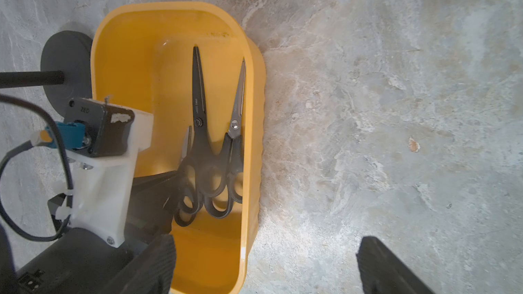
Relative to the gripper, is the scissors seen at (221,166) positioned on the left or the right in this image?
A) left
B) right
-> A
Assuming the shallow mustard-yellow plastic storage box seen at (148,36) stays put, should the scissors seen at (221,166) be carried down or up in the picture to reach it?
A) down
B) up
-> B
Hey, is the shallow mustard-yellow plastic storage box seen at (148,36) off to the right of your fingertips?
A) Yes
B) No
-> B
